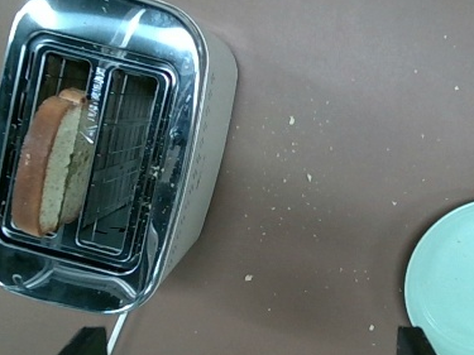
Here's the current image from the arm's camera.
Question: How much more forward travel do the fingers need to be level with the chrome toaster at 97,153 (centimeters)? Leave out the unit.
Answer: 21.6

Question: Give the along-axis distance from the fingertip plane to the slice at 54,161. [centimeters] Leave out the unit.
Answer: 17.1

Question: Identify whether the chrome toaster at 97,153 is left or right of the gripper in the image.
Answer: left

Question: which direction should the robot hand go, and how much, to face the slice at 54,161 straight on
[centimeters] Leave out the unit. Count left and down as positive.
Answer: 14.6, -4.1

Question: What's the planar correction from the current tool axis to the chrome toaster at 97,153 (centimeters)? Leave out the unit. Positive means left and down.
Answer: 13.4, -4.2

